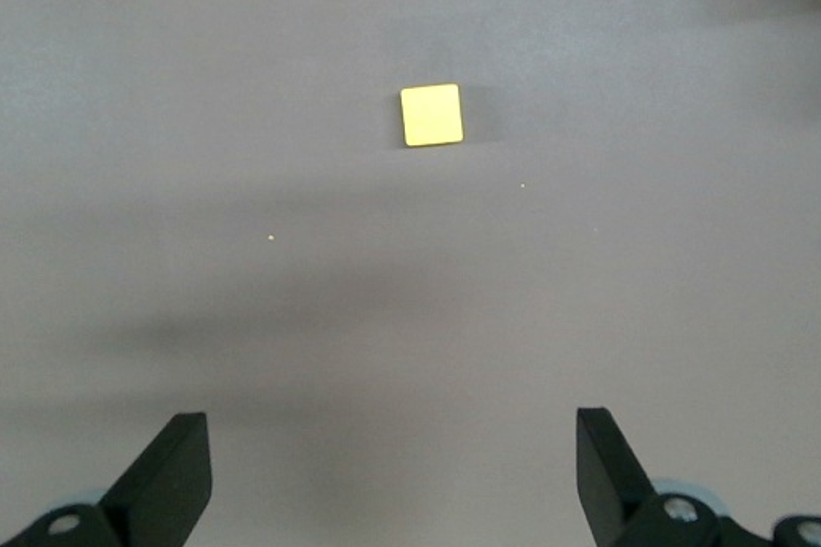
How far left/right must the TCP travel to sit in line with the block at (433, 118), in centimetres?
right: 1.3 cm
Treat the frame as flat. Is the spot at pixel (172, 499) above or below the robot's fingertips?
below
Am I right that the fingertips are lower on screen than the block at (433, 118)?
yes
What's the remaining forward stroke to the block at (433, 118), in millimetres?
~388 mm
